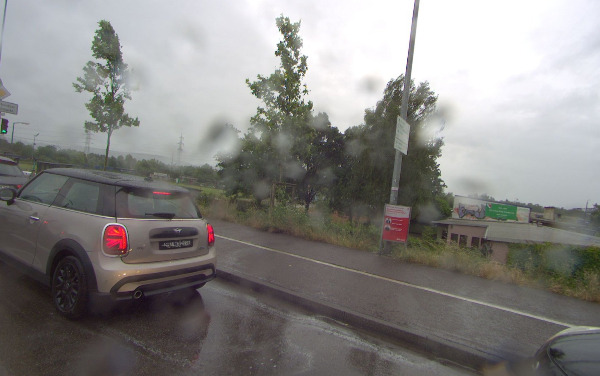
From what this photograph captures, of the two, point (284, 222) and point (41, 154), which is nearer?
point (284, 222)

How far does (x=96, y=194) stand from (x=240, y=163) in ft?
134

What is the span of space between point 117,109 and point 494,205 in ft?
168

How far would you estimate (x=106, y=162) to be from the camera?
17177 millimetres

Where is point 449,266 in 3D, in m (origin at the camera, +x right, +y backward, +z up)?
(3.46, -7.37, -1.75)

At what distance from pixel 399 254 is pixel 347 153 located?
3237 centimetres

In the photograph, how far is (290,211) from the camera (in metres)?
9.96

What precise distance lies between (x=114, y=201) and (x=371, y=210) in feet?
113

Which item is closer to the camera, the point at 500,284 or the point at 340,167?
the point at 500,284

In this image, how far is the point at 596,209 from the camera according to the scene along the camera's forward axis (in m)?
72.5

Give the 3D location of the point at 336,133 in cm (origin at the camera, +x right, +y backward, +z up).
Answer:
(455, -4026, 654)

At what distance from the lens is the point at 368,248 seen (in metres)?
8.60

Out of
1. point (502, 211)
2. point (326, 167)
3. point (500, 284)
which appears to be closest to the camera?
point (500, 284)

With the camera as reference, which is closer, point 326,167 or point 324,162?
point 324,162

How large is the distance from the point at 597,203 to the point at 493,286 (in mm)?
91513

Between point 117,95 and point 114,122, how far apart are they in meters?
1.59

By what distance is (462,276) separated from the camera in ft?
22.5

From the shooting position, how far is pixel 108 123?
57.6 feet

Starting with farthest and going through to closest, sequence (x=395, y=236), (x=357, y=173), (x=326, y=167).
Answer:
1. (x=326, y=167)
2. (x=357, y=173)
3. (x=395, y=236)

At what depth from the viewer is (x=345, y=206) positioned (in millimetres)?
45064

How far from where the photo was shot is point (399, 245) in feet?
27.8

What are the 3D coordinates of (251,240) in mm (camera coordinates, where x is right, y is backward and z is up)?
(-1184, -7825, -1244)

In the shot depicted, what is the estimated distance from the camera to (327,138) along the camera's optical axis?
41.1 m
